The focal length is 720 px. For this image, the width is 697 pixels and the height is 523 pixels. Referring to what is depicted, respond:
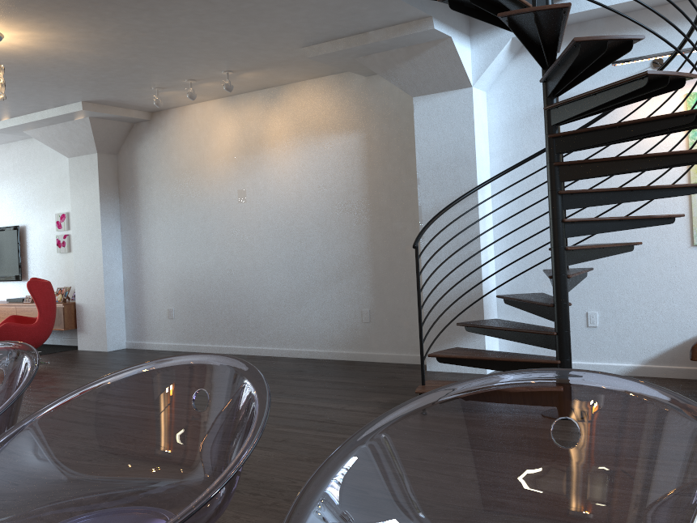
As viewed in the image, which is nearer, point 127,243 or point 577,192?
point 577,192

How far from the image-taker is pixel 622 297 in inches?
234

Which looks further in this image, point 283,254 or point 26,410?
point 283,254

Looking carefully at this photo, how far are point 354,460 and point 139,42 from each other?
5785 millimetres

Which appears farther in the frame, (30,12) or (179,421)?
(30,12)

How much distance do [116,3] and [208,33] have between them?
0.93 m

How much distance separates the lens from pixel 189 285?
347 inches

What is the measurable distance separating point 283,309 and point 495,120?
312 centimetres

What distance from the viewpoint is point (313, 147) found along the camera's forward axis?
7.66m

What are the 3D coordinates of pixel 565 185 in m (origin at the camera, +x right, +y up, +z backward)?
(1.88, 0.66, -6.17)

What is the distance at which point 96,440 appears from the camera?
1284 mm

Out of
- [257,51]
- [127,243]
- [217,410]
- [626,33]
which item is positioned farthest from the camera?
[127,243]

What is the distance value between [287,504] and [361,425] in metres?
1.45

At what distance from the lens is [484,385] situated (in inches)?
38.7

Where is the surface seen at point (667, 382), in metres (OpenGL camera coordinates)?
(2.50, -0.95, -5.59)

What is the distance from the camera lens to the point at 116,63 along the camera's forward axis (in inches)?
262

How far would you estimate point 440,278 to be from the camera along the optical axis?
6.55 m

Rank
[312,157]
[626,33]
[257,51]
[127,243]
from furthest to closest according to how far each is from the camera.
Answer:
[127,243], [312,157], [257,51], [626,33]

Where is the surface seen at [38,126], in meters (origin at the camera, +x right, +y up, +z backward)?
(-3.92, 1.71, -9.13)

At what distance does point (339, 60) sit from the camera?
21.5 feet

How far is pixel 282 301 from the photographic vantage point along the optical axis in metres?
7.99

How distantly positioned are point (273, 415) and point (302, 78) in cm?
387

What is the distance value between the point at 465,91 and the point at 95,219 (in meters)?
5.31
